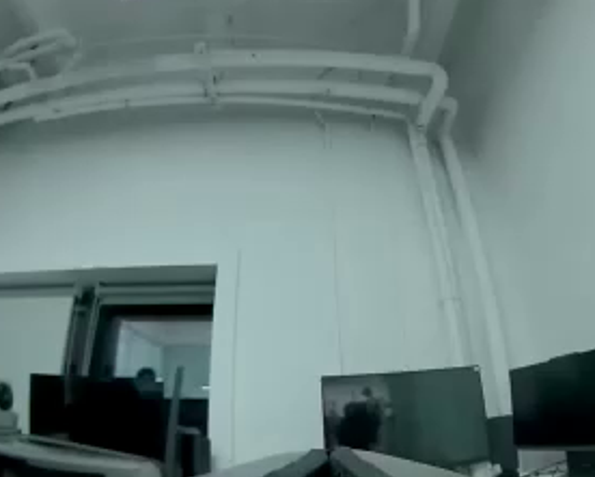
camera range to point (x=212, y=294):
1.6 m.
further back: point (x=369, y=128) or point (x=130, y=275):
Point (x=369, y=128).
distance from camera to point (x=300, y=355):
1.3 m.
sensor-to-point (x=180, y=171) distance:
1.8 m.
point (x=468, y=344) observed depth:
1.3 m.
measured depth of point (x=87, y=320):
1.6 m.
